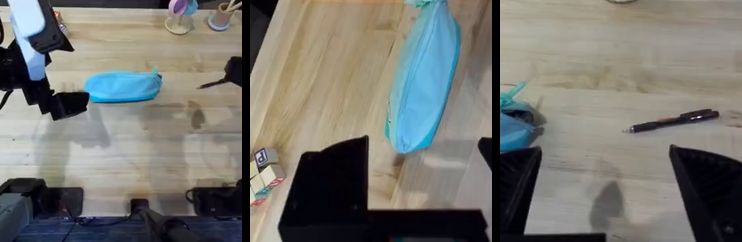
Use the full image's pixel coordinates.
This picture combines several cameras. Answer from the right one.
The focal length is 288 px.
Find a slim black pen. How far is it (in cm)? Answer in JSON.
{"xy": [673, 120], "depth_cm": 42.9}
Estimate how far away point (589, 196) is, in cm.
41.4
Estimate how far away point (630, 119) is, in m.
0.443
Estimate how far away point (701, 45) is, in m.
0.470
